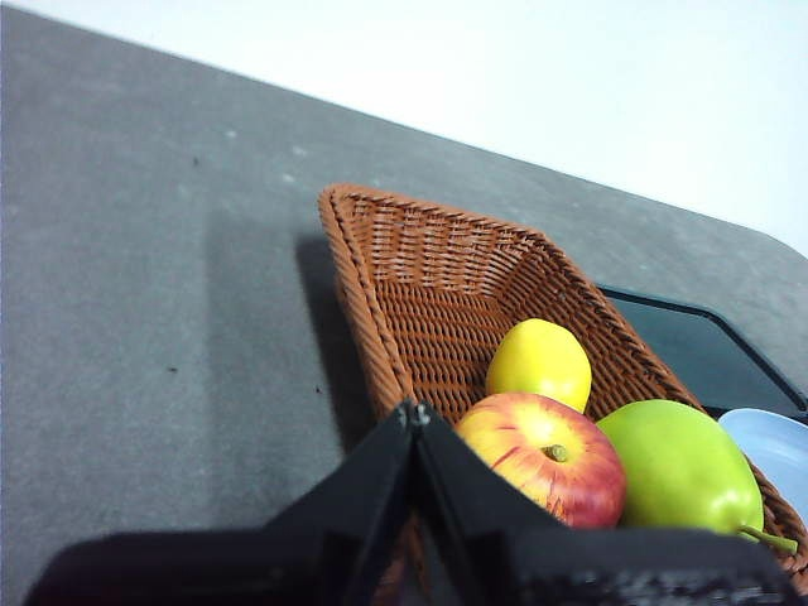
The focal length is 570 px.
Along the tool's pointing axis, how far past the tip is the green apple seen at (x=682, y=469)? Roughly is fine. Use a full sentence.

Projected onto the approach axis, the distance from the fingertips to the green apple seen at (x=682, y=469) comes to 9 cm.

Sideways distance, fingertips to the lemon seen at (x=539, y=364)? Roughly is fine. Use a full sentence.

Laterally, the lemon seen at (x=539, y=364) lies away from the gripper tips by 6 cm right.

In this picture, how far from the camera is the lemon seen at (x=539, y=364)? Roughly is fine. Use a full sentence.

From the lens, the lemon seen at (x=539, y=364) is about 30 cm away.

How would you describe where the red apple seen at (x=546, y=458) is, relative to the fingers, on all three gripper axes? Roughly is fine. Use a full sentence.

Your fingertips get to the red apple seen at (x=546, y=458) if you move the hand 5 cm right, 6 cm down and 8 cm forward.

What left-right shift would put the TCP in line with the green apple seen at (x=682, y=469)? Roughly is fine. Use a full sentence.

The TCP must translate sideways to align with the green apple seen at (x=682, y=469), by 11 cm right.

in the cam frame, jaws up or down toward the green apple seen at (x=682, y=469)
Use a full sentence.

In the camera picture, the vertical way to aim at the green apple seen at (x=682, y=469) is down.

